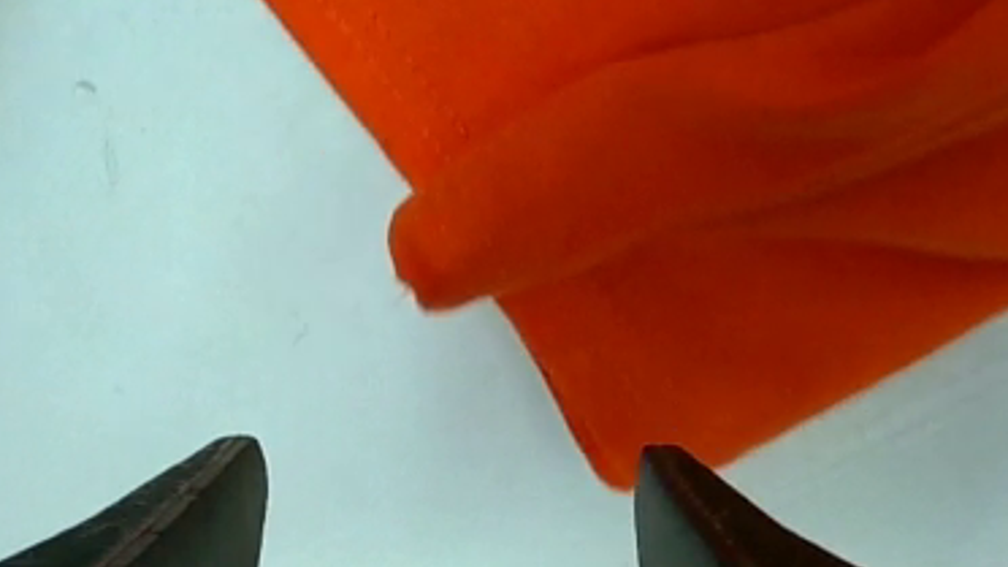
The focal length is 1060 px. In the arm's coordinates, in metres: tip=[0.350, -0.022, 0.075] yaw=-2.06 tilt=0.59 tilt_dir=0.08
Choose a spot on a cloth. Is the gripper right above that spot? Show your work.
Cloth: at (773, 17)
Spot straight below the gripper: (549, 334)
Gap right in the image ≈ 0.034 m
Gap up in the image ≈ 0.055 m
Image right, in the arm's axes = (cos(yaw), sin(yaw)) = (cos(-2.06), sin(-2.06)) = (-0.470, -0.883)
Image up, in the arm's axes = (-sin(yaw), cos(yaw)) = (0.883, -0.470)
Move = gap right × image right + gap up × image up = 0.034 × (-0.470, -0.883) + 0.055 × (0.883, -0.470) = (0.033, -0.056) m
New position = tip + move = (0.350, -0.022) + (0.033, -0.056) = (0.383, -0.078) m
Length of the move = √(0.033² + (-0.056)²) = 0.065 m
Lined up (within 0.02 m)? 0.065 ≥ 0.02, so no
